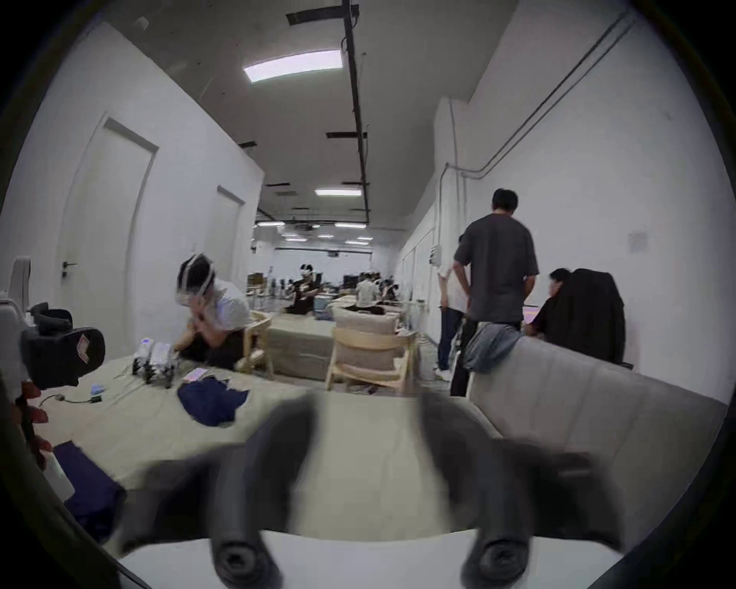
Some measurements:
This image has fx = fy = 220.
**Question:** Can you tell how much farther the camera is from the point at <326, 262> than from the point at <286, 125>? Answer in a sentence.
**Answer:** Measured from the camera, the point at <326, 262> sits behind the point at <286, 125> by 3.40 m.

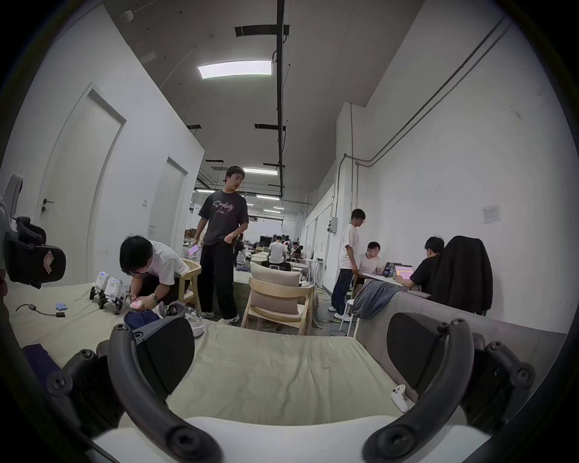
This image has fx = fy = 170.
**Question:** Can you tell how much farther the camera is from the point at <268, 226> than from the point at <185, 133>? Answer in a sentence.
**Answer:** Measured from the camera, the point at <268, 226> sits behind the point at <185, 133> by 5.28 m.

